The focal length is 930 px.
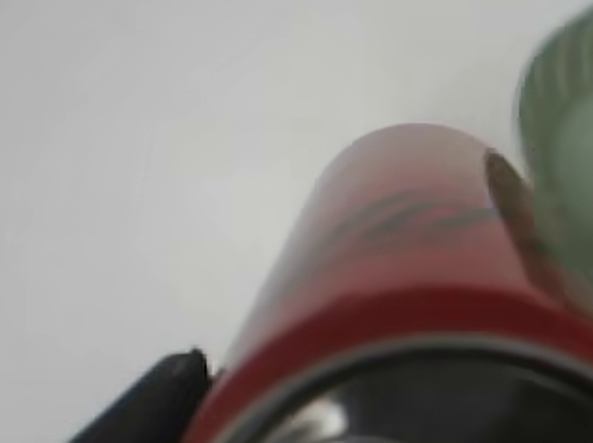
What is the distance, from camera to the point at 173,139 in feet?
1.25

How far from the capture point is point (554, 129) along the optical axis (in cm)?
36.0

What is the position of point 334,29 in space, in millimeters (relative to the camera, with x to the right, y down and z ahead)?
(15, -77, 373)

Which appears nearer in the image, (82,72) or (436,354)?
(436,354)

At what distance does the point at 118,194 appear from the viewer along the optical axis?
0.38 m

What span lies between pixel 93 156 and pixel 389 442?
320mm

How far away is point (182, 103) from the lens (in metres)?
0.38

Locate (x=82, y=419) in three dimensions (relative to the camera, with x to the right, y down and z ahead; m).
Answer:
(-0.082, 0.077, 0.384)

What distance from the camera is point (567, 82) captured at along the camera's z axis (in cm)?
35.8

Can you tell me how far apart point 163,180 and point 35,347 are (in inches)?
3.23

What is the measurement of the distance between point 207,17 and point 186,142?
51 millimetres

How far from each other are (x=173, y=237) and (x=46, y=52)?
91mm

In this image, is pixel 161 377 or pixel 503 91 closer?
pixel 161 377

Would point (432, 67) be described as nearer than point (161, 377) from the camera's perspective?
No

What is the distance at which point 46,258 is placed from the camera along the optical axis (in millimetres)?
387

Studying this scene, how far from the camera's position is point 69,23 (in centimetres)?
38.7

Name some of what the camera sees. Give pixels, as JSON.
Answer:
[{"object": "cola", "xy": [402, 256]}]

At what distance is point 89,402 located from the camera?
384mm
